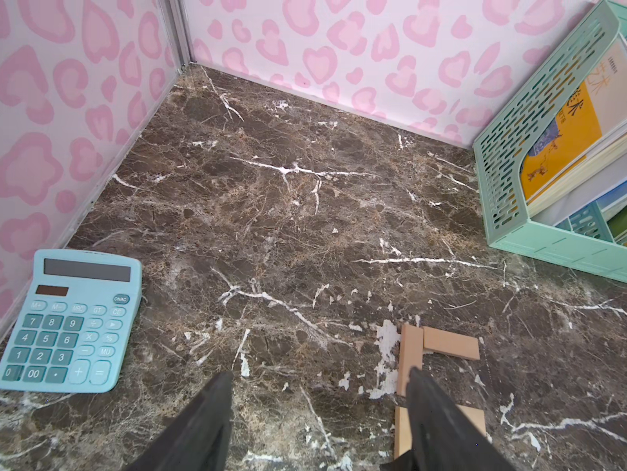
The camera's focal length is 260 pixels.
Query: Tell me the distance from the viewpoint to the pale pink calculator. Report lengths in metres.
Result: I can't spot any pale pink calculator.
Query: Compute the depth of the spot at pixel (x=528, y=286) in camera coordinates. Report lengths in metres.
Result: 0.463 meters
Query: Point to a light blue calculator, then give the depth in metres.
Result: (x=68, y=323), 0.307 meters
